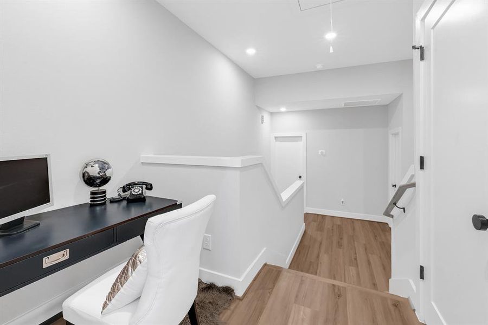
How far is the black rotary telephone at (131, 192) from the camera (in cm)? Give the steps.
Opposite edges: (109, 201), (152, 184)
True span across the line of sight ≈ 36.4 cm
Span in pixels = √((152 − 109)² + (201 − 184)²) = 46 px
Focal length ≈ 220 px
Distance from the camera = focal length × true span / span in pixels = 220 × 36.4 / 46 = 174.1 cm
